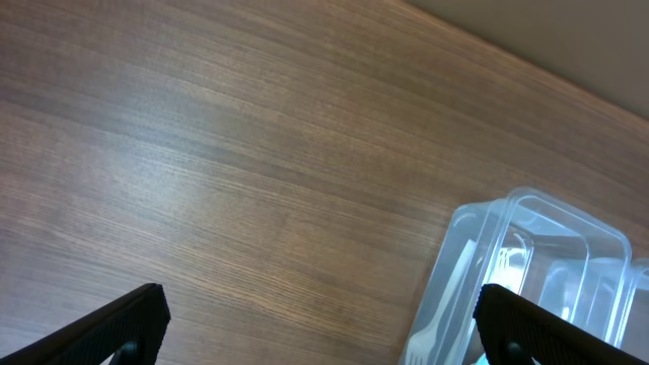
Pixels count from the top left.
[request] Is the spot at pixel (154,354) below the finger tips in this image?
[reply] Yes.
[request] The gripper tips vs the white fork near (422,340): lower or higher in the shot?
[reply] The gripper tips are higher in the shot.
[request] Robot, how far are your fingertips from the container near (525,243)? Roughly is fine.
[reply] Straight-line range from the fingertips to the container near (525,243): 15 inches.
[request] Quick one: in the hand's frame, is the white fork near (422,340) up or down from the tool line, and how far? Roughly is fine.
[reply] The TCP, moving up or down in the gripper's frame to center on the white fork near (422,340), needs to go 9 inches down.
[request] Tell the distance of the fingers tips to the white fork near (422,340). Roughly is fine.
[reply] The straight-line distance between the gripper tips and the white fork near (422,340) is 12 inches.
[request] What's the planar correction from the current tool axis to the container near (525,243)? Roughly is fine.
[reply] The alignment correction needed for the container near (525,243) in the gripper frame is 9 inches right and 6 inches down.
